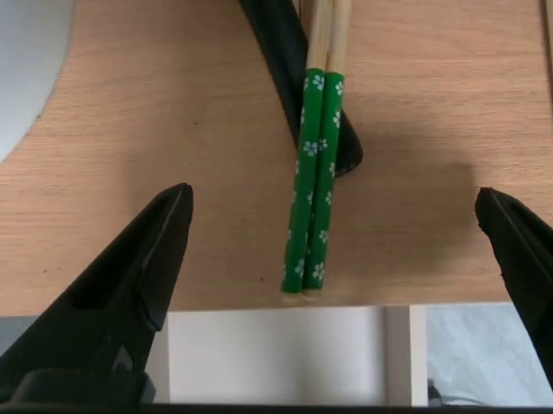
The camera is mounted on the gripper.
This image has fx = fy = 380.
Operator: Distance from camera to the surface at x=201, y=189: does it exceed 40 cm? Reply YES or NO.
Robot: NO
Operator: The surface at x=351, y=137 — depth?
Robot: 14.4 cm
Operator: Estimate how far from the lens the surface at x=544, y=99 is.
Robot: 14.3 cm
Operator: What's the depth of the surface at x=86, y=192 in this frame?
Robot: 16.4 cm
